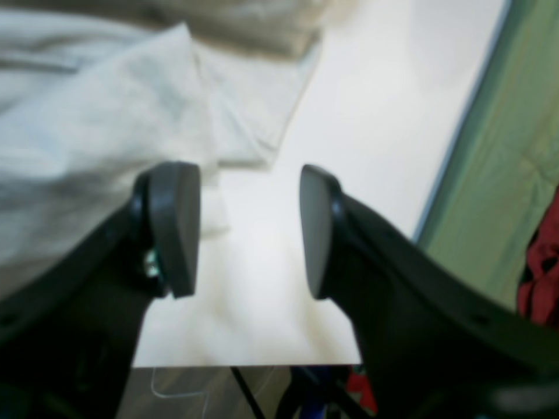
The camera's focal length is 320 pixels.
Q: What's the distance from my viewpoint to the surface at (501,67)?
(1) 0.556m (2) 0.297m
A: 2
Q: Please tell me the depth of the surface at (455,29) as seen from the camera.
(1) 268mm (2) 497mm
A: 1
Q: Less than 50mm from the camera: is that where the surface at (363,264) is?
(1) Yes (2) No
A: 2
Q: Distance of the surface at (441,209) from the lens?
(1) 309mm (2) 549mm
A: 1
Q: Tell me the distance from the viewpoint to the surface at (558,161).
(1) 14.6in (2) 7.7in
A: 1
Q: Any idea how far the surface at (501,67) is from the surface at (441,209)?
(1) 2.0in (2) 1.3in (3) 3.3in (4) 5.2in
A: 4
